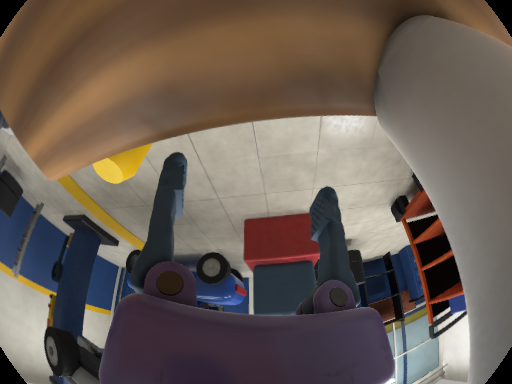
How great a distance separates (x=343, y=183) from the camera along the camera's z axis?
1.389 meters

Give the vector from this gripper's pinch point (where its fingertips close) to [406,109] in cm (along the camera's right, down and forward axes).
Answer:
(4.9, -2.0, -9.8)

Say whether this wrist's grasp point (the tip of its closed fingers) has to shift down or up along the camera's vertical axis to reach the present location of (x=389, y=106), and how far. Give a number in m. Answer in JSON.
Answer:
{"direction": "up", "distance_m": 0.025}

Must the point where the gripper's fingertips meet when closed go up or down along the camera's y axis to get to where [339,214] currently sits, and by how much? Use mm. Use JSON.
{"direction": "down", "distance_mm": 21}

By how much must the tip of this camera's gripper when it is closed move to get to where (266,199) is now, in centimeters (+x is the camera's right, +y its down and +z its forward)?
(9.2, 7.0, 140.6)

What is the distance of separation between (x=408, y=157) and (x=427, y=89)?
2.8cm

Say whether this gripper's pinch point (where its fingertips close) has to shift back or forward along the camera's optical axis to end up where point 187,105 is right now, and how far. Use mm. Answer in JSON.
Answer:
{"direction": "back", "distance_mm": 75}

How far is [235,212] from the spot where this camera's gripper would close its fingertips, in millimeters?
1586

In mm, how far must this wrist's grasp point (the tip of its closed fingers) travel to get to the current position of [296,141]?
1020

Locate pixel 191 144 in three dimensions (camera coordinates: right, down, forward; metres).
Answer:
(-0.412, -0.303, 1.072)

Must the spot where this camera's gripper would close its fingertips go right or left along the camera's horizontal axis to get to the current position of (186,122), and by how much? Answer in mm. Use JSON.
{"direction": "left", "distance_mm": 27}

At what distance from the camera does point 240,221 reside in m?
1.834

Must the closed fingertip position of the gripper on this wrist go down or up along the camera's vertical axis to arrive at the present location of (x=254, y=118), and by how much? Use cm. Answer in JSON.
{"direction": "up", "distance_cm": 2.4}

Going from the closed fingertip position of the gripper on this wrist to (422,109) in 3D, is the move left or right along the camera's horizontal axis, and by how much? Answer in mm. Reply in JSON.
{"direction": "right", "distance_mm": 48}

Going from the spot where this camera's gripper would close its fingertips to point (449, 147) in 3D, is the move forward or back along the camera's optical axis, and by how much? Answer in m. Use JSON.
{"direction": "back", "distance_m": 0.111}

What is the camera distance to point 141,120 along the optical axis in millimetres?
63

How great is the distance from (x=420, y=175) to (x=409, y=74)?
0.110 feet

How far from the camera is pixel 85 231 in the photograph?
1.916 meters

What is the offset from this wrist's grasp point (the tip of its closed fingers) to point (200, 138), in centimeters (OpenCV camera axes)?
(-34.0, -32.4, 90.5)

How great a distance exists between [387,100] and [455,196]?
0.041m
